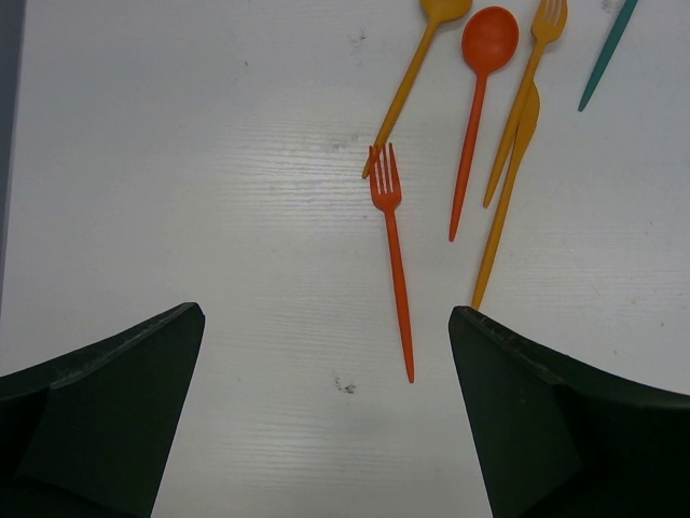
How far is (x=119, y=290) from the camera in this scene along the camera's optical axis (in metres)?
0.328

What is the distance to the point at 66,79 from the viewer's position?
0.344 m

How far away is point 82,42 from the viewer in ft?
1.132

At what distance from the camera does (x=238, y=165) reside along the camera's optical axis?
0.329 metres

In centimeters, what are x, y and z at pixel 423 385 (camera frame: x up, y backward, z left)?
(-8.7, -30.8, -6.1)

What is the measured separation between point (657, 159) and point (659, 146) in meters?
0.010

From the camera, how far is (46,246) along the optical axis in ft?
1.098

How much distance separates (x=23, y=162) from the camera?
0.341 m

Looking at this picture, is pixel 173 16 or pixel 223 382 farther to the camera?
pixel 173 16

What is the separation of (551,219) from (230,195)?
0.800 ft

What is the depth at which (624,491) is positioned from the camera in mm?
62

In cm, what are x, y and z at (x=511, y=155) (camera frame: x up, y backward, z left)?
(8.3, -31.6, -12.9)

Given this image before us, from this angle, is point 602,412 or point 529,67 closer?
point 602,412

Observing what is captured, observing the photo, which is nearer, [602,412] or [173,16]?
[602,412]

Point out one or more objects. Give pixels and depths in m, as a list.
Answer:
- red spoon (485, 49): 0.310 m
- orange spoon (415, 76): 0.322 m
- red fork (394, 260): 0.313 m
- orange knife (500, 216): 0.311 m
- orange fork (536, 55): 0.313 m

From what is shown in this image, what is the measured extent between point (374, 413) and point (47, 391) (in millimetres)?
262

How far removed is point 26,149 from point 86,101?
0.063 metres

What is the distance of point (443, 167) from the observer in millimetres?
318
